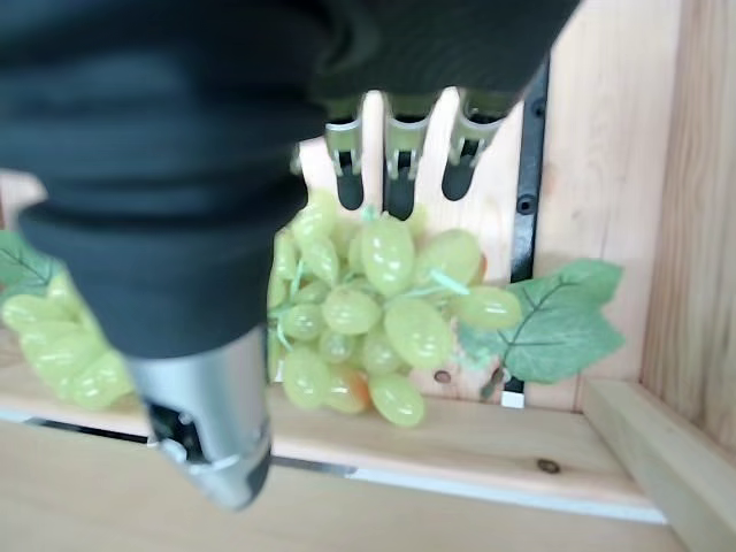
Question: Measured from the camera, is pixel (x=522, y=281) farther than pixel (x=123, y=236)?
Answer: yes

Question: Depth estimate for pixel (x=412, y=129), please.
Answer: approximately 11.7 cm

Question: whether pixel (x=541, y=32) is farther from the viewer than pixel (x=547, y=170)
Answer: no

